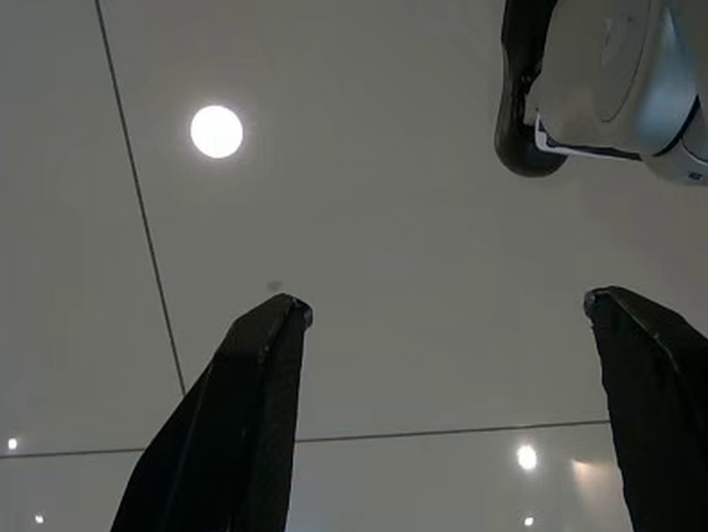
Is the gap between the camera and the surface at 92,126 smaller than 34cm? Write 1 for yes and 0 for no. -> 0
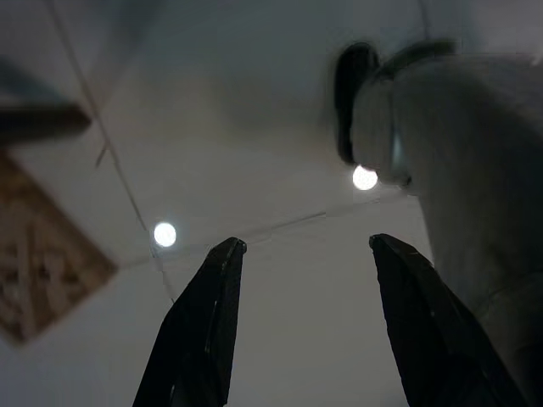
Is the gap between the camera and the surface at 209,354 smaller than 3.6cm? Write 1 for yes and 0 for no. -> 0
